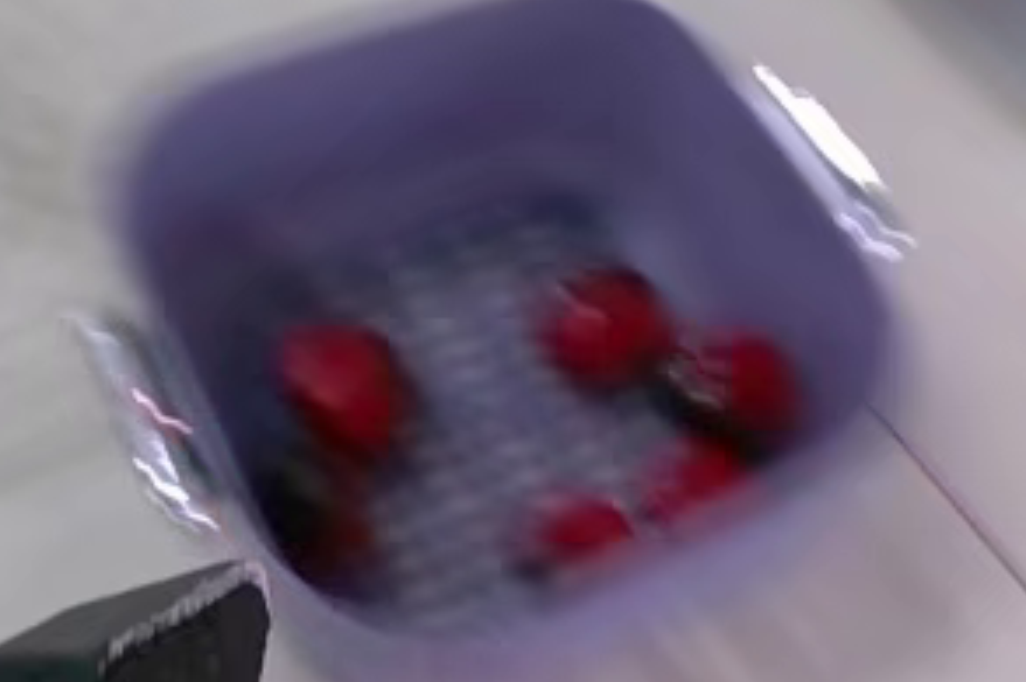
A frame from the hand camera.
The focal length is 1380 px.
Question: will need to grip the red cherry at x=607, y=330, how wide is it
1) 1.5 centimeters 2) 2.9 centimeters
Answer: 2

